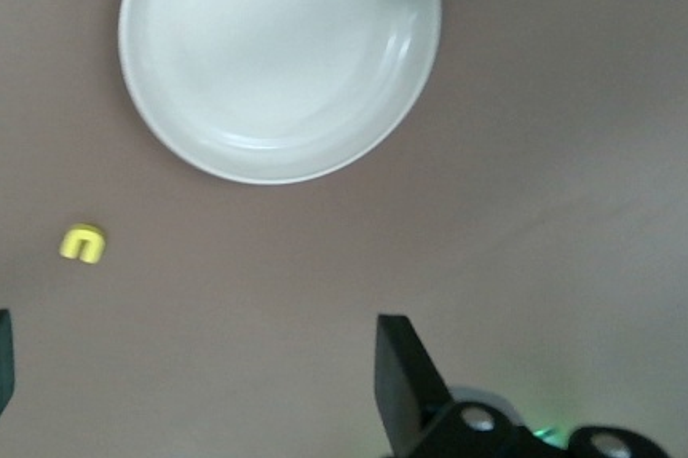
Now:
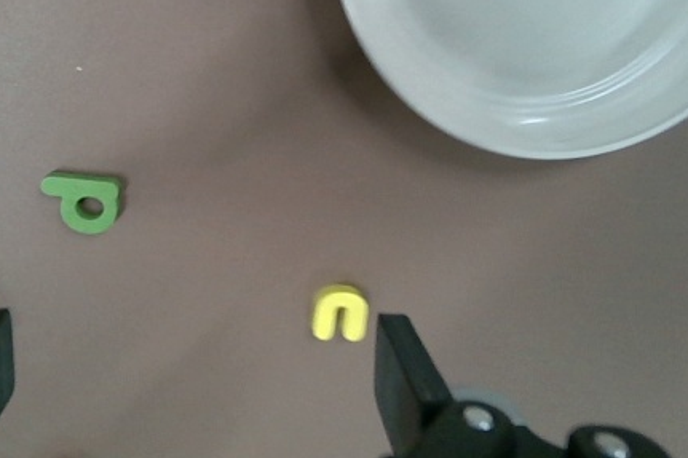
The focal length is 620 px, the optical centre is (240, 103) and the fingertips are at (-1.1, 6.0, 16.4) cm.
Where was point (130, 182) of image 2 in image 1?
out of view
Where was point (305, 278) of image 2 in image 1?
[65, 216]
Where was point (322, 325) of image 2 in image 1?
[68, 248]
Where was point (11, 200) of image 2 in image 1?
out of view
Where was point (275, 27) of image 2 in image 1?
[79, 52]
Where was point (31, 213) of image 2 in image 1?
out of view
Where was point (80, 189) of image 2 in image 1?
out of view
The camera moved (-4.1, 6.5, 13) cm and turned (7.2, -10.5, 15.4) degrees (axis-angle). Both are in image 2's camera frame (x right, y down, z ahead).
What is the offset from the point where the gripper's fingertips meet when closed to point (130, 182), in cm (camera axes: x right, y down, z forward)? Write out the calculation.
In image 1: out of view, so can't triangulate
Depth ~ 27.0 cm
Right of the camera = (x - centre x) * depth / focal length = (130 - 240) * 27.0 / 620 = -4.8 cm
Down from the camera = (y - centre y) * depth / focal length = (182 - 103) * 27.0 / 620 = 3.4 cm
Offset = (right, down, depth) - fingertips = (-4.8, 3.4, 27.0) - (-1.1, 6.0, 16.4) = (-3.7, -2.6, 10.6) cm
Between the fingers? no
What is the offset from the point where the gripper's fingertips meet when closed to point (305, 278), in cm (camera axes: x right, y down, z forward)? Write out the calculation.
In image 1: (65, 216)
Lens distortion: small
Corrected for the turn = (65, 216) rotated by (-7.2, 10.5, -15.4) degrees = (224, 322)
Disparity in x = 224 - 305 = -81 px
Pixels from centre = 224 - 240 = -16 px
Depth = (focal length * move right - pixels from centre * move ahead) / disparity = (620 * (-4.1) - (-16) * 13) / (-81) = (-2542 - (-208)) / (-81) = -2334 / (-81) = 28.8 cm
Right of the camera = (x - centre x) * depth / focal length = (305 - 240) * 28.8 / 620 = 3.0 cm
Down from the camera = (y - centre y) * depth / focal length = (278 - 103) * 28.8 / 620 = 8.1 cm
Offset = (right, down, depth) - fingertips = (3.0, 8.1, 28.8) - (-1.1, 6.0, 16.4) = (4.1, 2.1, 12.4) cm
Between the fingers? no
